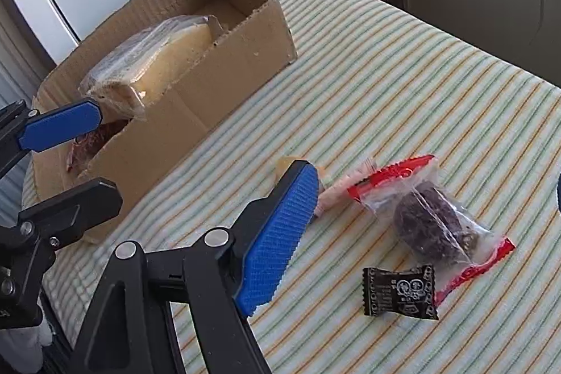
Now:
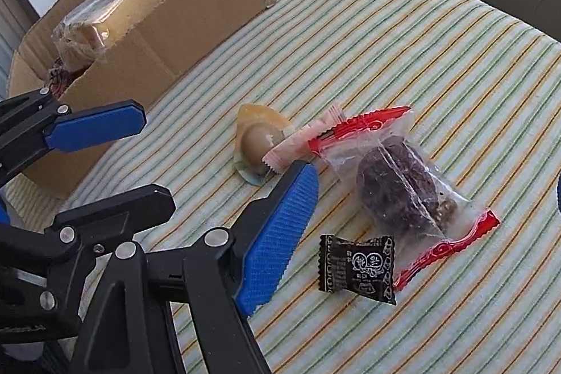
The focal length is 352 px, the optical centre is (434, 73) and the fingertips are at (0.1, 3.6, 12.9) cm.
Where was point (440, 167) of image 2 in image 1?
[463, 204]
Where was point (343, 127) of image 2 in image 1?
[378, 175]
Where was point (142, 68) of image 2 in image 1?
[177, 123]
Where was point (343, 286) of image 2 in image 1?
[388, 309]
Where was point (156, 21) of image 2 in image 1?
[192, 81]
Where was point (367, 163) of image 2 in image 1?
[404, 207]
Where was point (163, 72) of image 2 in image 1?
[196, 126]
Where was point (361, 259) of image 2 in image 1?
[405, 285]
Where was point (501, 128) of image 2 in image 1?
[511, 168]
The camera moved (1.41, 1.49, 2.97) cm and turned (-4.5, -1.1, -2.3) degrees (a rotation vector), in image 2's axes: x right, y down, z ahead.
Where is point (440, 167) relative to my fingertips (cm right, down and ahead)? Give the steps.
Match in image 1: (463, 204)
Lens distortion: too large to triangulate
Estimated depth ~ 17.0 cm
Right of the camera = (x - centre x) * depth / focal length = (440 - 434) * 17.0 / 352 = 0.3 cm
Down from the camera = (y - centre y) * depth / focal length = (167 - 73) * 17.0 / 352 = 4.5 cm
From the fingertips = (right, down, depth) - fingertips = (0.3, 4.5, 17.0) - (0.1, 3.6, 12.9) = (0.2, 0.9, 4.1) cm
If I closed now, would that point be between the fingertips? no
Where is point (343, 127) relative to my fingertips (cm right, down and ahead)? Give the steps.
Match in image 1: (378, 175)
Lens distortion: small
Without the rotation = (378, 175) rotated by (4.5, 1.1, 2.3) degrees = (382, 143)
Shift in x = 382 - 343 = 39 px
Pixels from centre = 382 - 434 = -52 px
Depth = (focal length * move right - pixels from centre * move ahead) / shift = (352 * 1.41 - (-52) * 2.97) / 39 = (496.32 - (-154.44)) / 39 = 650.76 / 39 = 16.7 cm
Right of the camera = (x - centre x) * depth / focal length = (343 - 434) * 16.7 / 352 = -4.3 cm
Down from the camera = (y - centre y) * depth / focal length = (127 - 73) * 16.7 / 352 = 2.6 cm
From the fingertips = (right, down, depth) - fingertips = (-4.3, 2.6, 16.7) - (0.1, 3.6, 12.9) = (-4.4, -1.0, 3.8) cm
If I closed now, would that point be between the fingertips? no
